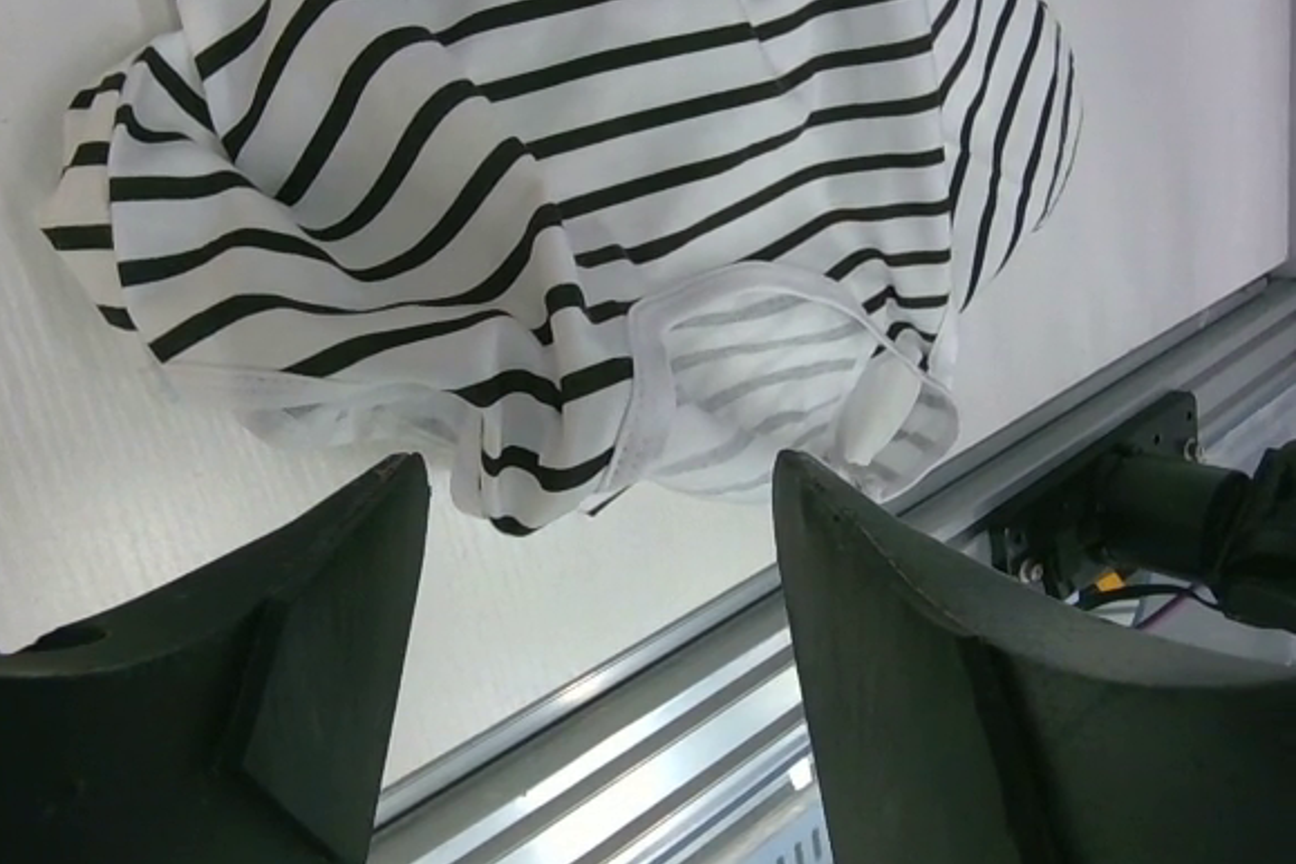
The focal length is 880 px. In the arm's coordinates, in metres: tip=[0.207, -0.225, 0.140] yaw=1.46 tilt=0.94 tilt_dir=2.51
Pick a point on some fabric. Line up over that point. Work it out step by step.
Fabric: pixel (583, 157)
Going straight down, the gripper lands at: (473, 430)
Error right in the image ≈ 0.054 m
Error up in the image ≈ 0.066 m
Image right, in the arm's axes = (cos(yaw), sin(yaw)) = (cos(1.46), sin(1.46)) = (0.111, 0.994)
Image up, in the arm's axes = (-sin(yaw), cos(yaw)) = (-0.994, 0.111)
Move = error right · image right + error up · image up = 0.054 · (0.111, 0.994) + 0.066 · (-0.994, 0.111) = (-0.060, 0.061) m
New position = tip + move = (0.207, -0.225) + (-0.060, 0.061) = (0.147, -0.164) m
Distance to move = √((-0.060)² + 0.061²) = 0.086 m
Lined up before the move (within 0.02 m)? 0.086 ≥ 0.02, so no
